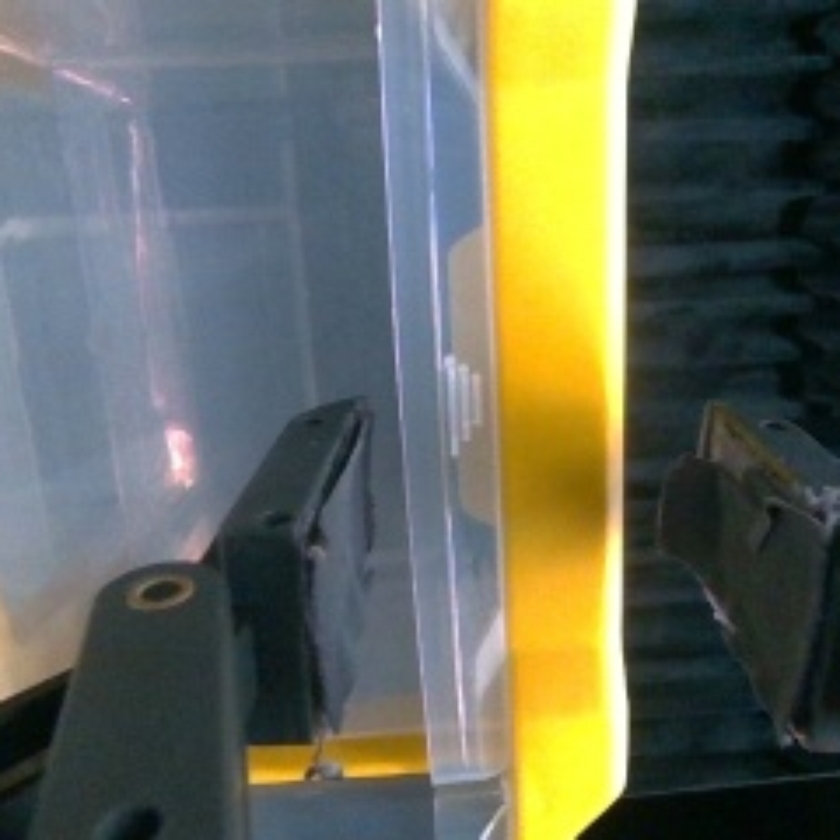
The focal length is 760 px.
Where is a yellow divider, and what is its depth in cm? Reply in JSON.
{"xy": [558, 40], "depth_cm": 9.0}
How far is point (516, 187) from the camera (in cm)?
9.4
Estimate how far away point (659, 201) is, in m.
2.064
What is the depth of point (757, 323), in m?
2.098
